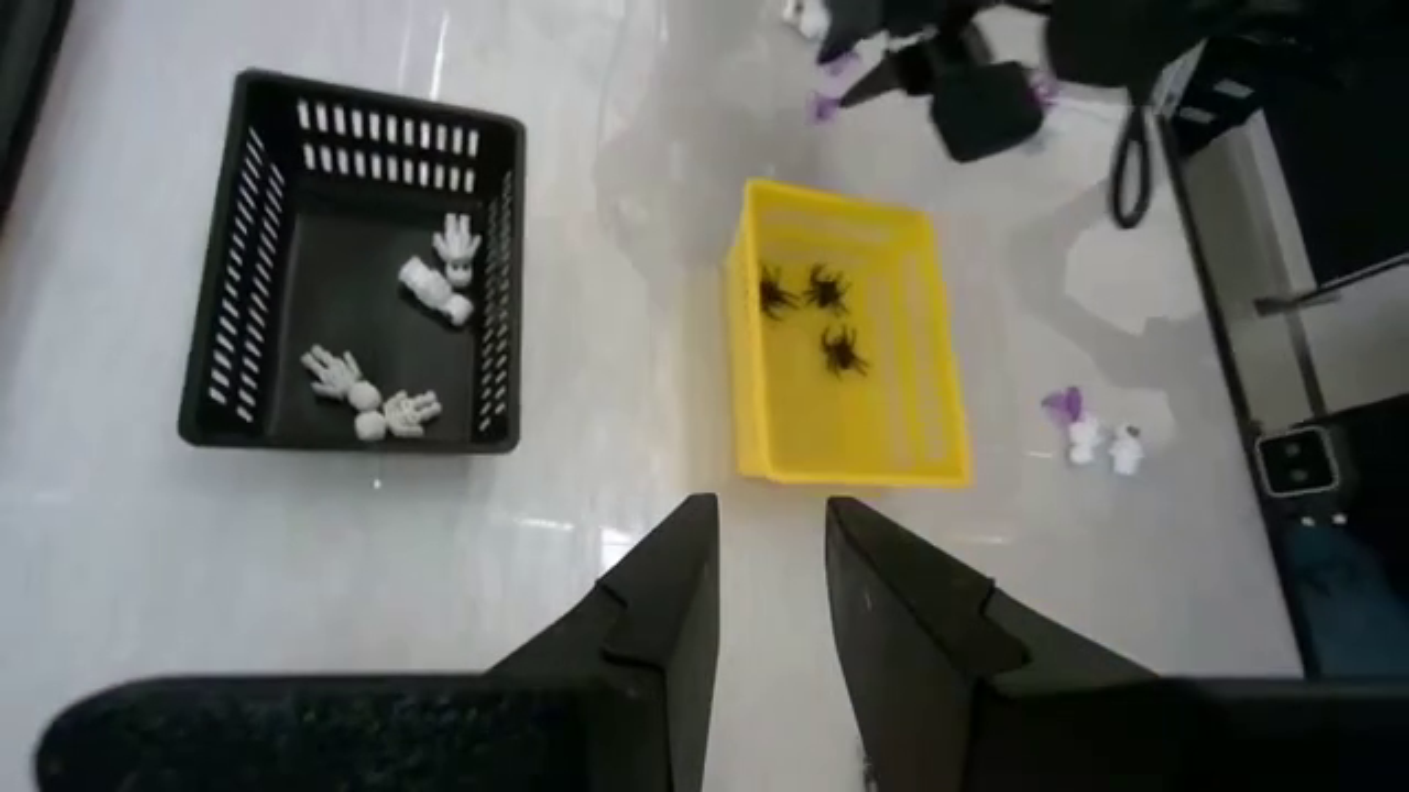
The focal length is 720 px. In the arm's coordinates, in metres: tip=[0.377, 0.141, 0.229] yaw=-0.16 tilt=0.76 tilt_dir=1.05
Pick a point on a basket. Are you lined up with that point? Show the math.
Basket: at (348, 168)
Going straight down, the gripper lands at: (570, 620)
Offset right in the picture: about -0.118 m
Offset up in the picture: about 0.198 m
Picture right, in the arm's axes = (cos(yaw), sin(yaw)) = (cos(-0.16), sin(-0.16)) = (0.987, -0.159)
Picture up, in the arm's axes = (-sin(yaw), cos(yaw)) = (0.159, 0.987)
Move = offset right * picture right + offset up * picture up = -0.118 * (0.987, -0.159) + 0.198 * (0.159, 0.987) = (-0.085, 0.214) m
Target = tip + move = (0.377, 0.141) + (-0.085, 0.214) = (0.292, 0.355) m
Length of the move = sqrt((-0.085)^2 + 0.214^2) = 0.230 m
Lined up (within 0.02 m)? 0.230 >= 0.02, so no
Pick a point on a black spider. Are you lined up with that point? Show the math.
Black spider: at (839, 344)
Going straight down, the gripper lands at: (570, 620)
Offset right in the picture: about 0.142 m
Offset up in the picture: about 0.154 m
Picture right, in the arm's axes = (cos(yaw), sin(yaw)) = (cos(-0.16), sin(-0.16)) = (0.987, -0.159)
Picture up, in the arm's axes = (-sin(yaw), cos(yaw)) = (0.159, 0.987)
Move = offset right * picture right + offset up * picture up = 0.142 * (0.987, -0.159) + 0.154 * (0.159, 0.987) = (0.165, 0.129) m
Target = tip + move = (0.377, 0.141) + (0.165, 0.129) = (0.542, 0.270) m
Length of the move = sqrt(0.165^2 + 0.129^2) = 0.209 m
Lined up (within 0.02 m)? 0.209 >= 0.02, so no
